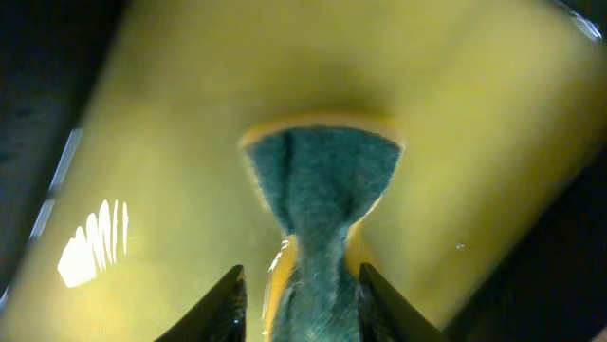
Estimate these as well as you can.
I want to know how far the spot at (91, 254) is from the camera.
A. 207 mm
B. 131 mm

B.

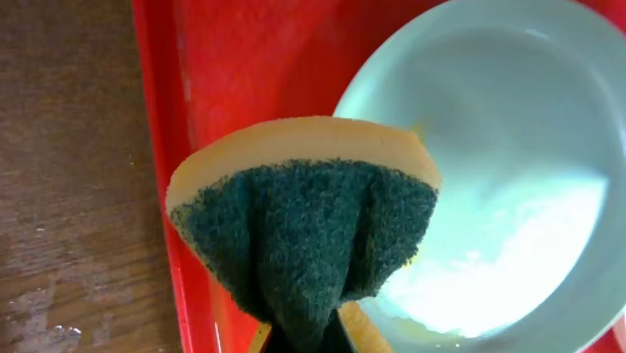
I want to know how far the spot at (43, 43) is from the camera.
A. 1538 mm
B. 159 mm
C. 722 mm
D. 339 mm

B.

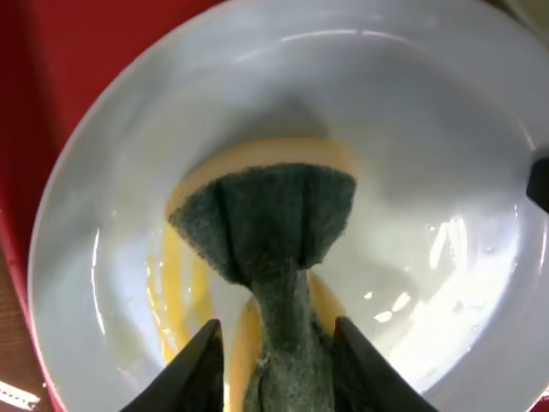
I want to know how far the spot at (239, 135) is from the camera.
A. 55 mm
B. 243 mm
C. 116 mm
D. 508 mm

C.

